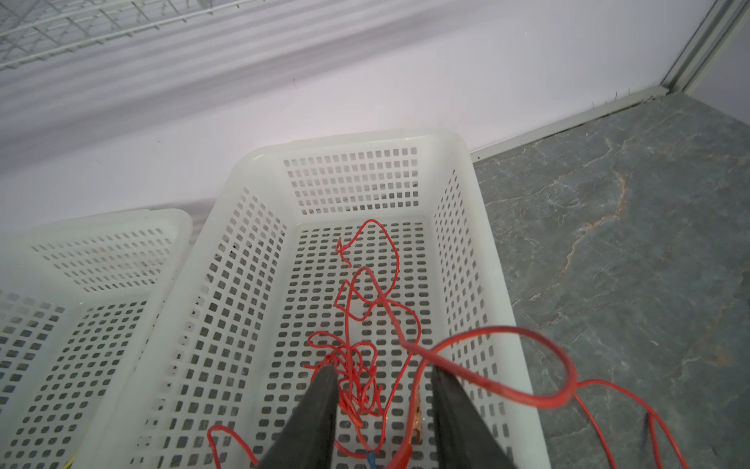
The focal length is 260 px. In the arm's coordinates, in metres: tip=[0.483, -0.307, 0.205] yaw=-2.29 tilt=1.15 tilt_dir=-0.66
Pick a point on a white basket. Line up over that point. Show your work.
White basket: at (87, 272)
Where the gripper would land: (405, 428)
Offset right in the picture ≈ -0.387 m
Offset up in the picture ≈ 0.155 m
Picture right, in the arm's axes = (cos(yaw), sin(yaw)) = (cos(-2.29), sin(-2.29)) = (-0.659, -0.752)
Picture up, in the arm's axes = (-sin(yaw), cos(yaw)) = (0.752, -0.659)
Move = offset right · picture right + offset up · picture up = -0.387 · (-0.659, -0.752) + 0.155 · (0.752, -0.659) = (0.372, 0.189) m
Target = tip + move = (0.483, -0.307) + (0.372, 0.189) = (0.855, -0.118) m
Distance to move = √(0.372² + 0.189²) = 0.417 m
Lined up to begin with (within 0.02 m)? 0.417 ≥ 0.02, so no
